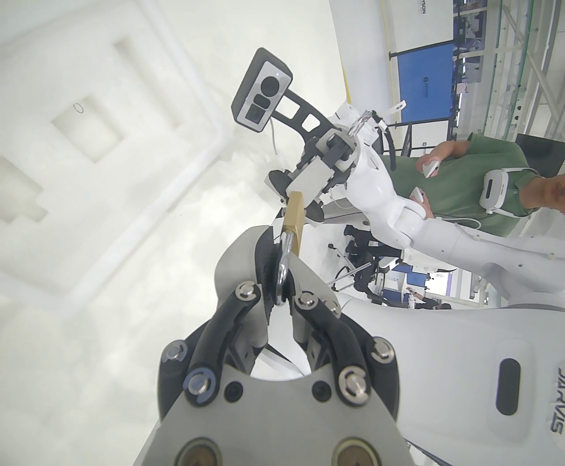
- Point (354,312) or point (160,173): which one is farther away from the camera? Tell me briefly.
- point (354,312)
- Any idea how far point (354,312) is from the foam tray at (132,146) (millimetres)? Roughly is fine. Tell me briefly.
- Estimated: 458 mm.
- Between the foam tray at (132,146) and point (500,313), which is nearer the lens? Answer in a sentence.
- That's the foam tray at (132,146).
